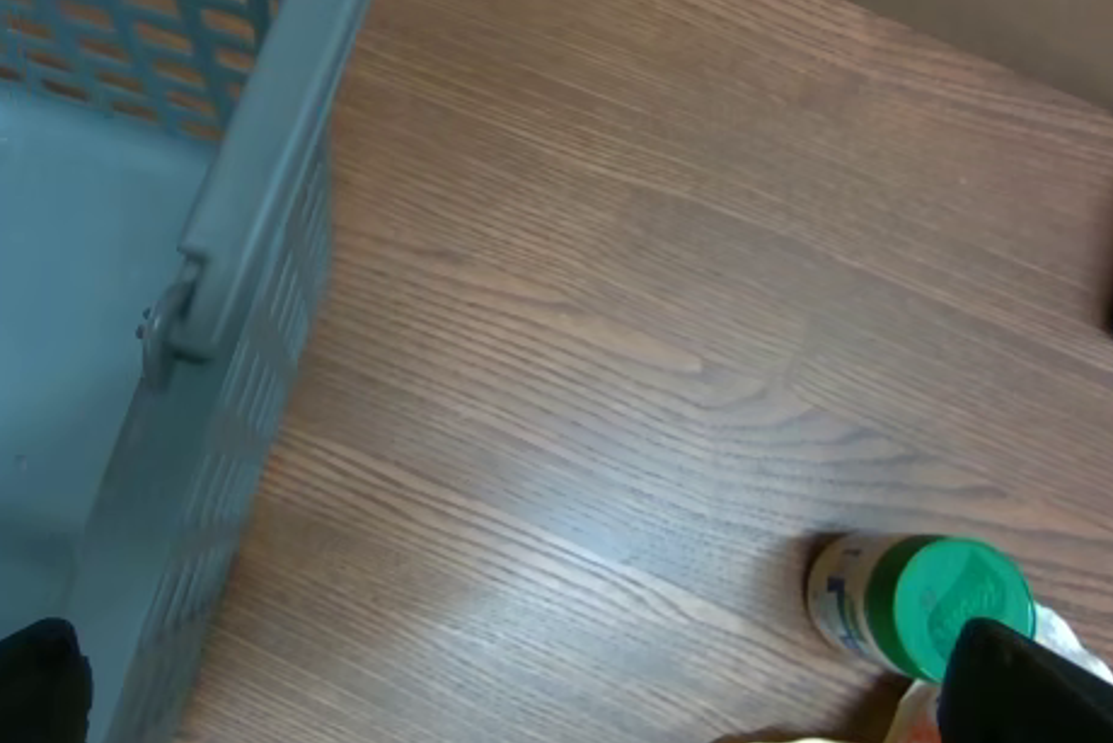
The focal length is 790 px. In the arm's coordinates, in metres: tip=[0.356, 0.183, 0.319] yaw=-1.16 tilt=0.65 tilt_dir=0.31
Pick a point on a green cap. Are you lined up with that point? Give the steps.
Green cap: pixel (947, 582)
Going straight down, the gripper lands at: (424, 570)
Gap right in the image ≈ 0.228 m
Gap up in the image ≈ -0.001 m
Image right, in the arm's axes = (cos(yaw), sin(yaw)) = (cos(-1.16), sin(-1.16)) = (0.399, -0.917)
Image up, in the arm's axes = (-sin(yaw), cos(yaw)) = (0.917, 0.399)
Move = gap right × image right + gap up × image up = 0.228 × (0.399, -0.917) + (-0.001) × (0.917, 0.399) = (0.090, -0.209) m
Goal = tip + move = (0.356, 0.183) + (0.090, -0.209) = (0.446, -0.026) m
Length of the move = √(0.090² + (-0.209)²) = 0.228 m
Lined up (within 0.02 m)? 0.228 ≥ 0.02, so no
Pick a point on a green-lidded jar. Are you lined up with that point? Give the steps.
Green-lidded jar: pixel (898, 589)
Going straight down, the gripper lands at: (424, 570)
Gap right in the image ≈ 0.206 m
Gap up in the image ≈ -0.005 m
Image right, in the arm's axes = (cos(yaw), sin(yaw)) = (cos(-1.16), sin(-1.16)) = (0.399, -0.917)
Image up, in the arm's axes = (-sin(yaw), cos(yaw)) = (0.917, 0.399)
Move = gap right × image right + gap up × image up = 0.206 × (0.399, -0.917) + (-0.005) × (0.917, 0.399) = (0.078, -0.191) m
Goal = tip + move = (0.356, 0.183) + (0.078, -0.191) = (0.434, -0.008) m
Length of the move = √(0.078² + (-0.191)²) = 0.206 m
Lined up (within 0.02 m)? 0.206 ≥ 0.02, so no
